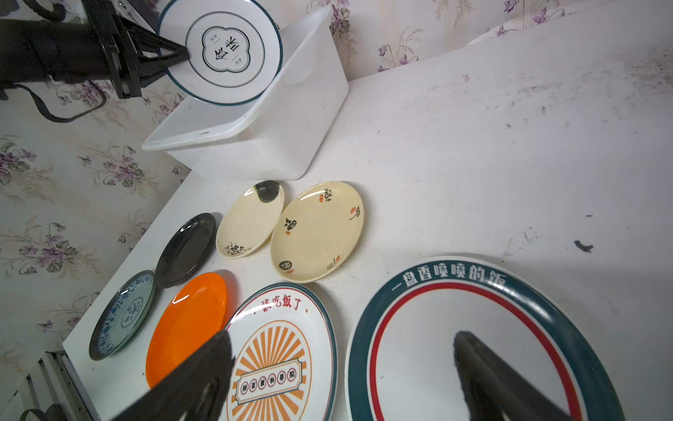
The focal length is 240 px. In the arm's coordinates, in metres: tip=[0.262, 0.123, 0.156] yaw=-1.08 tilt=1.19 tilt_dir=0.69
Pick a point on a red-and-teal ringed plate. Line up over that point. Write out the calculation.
Red-and-teal ringed plate: at (473, 309)
Going straight down, the gripper lands at: (418, 377)
Offset right in the image: about 0.057 m
Offset up in the image: about 0.043 m
Image right, in the arm's axes = (cos(yaw), sin(yaw)) = (cos(-1.08), sin(-1.08)) = (0.471, -0.882)
Image up, in the arm's axes = (-sin(yaw), cos(yaw)) = (0.882, 0.471)
Move = offset right * image right + offset up * image up = 0.057 * (0.471, -0.882) + 0.043 * (0.882, 0.471) = (0.065, -0.030) m
Target = tip + move = (0.262, 0.123) + (0.065, -0.030) = (0.327, 0.093) m
Length of the move = sqrt(0.065^2 + (-0.030)^2) = 0.072 m
Lined up to begin with (within 0.02 m)? 0.072 >= 0.02, so no
